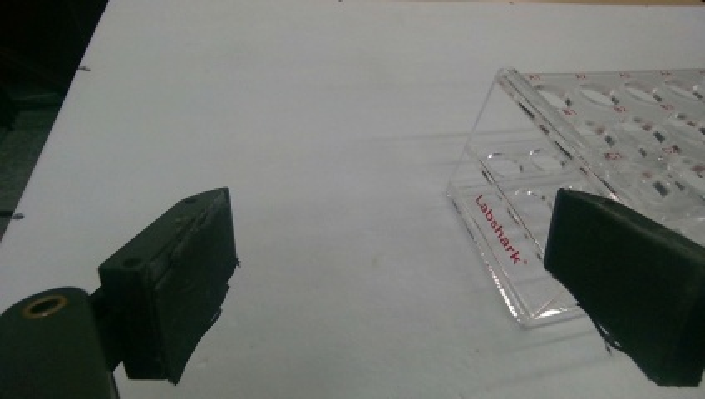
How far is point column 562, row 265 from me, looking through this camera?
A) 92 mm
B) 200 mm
A)
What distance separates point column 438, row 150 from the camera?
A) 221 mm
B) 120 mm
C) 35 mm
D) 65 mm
A)
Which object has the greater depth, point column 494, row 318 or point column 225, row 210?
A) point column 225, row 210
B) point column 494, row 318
B)
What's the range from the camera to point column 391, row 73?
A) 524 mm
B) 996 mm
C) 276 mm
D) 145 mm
C)
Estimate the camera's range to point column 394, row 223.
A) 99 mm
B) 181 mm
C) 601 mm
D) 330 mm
B)
